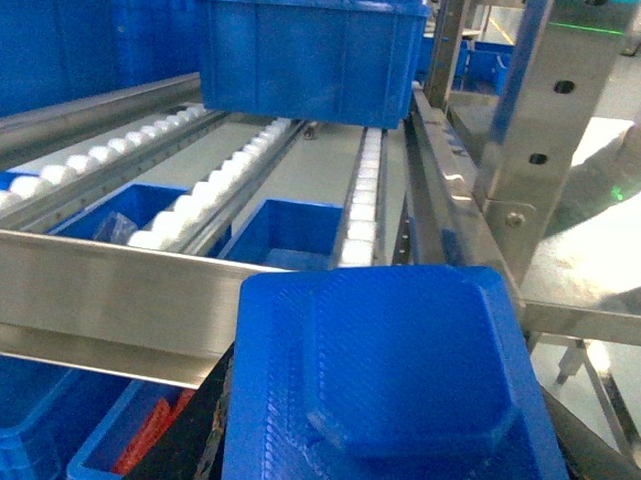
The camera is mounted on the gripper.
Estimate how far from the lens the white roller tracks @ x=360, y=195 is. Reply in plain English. Seen from the camera, the white roller tracks @ x=360, y=195 lies at a depth of 0.422 m.
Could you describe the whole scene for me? A metal frame holds several rows of small white rollers running away from the camera, with a large blue bin resting at the far end. More blue bins sit below the rollers, and something red is in one of them at the lower left. A smooth blue part with dark pieces on either side fills the bottom of the view, and a shiny pale floor is visible on the right.
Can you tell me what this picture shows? It shows a metal rack with rows of white rollers and several blue bins, with a blue object on the gripper in the foreground.
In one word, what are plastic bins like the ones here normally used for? Storage
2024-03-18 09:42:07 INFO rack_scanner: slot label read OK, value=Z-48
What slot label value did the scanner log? The logged slot label value is Z-48.
